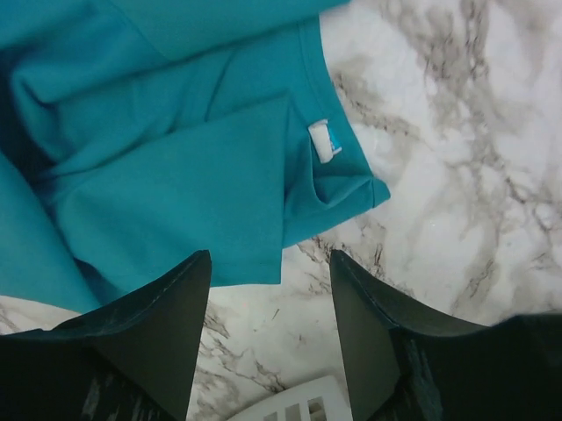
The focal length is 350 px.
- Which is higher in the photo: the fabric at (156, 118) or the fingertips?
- In the photo, the fabric at (156, 118) appears higher than the fingertips.
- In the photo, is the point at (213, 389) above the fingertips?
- No.
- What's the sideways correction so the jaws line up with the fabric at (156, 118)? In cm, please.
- I'd say 7.2 centimeters to the left.
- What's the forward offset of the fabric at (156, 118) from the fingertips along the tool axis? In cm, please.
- The fabric at (156, 118): 10.3 centimeters.
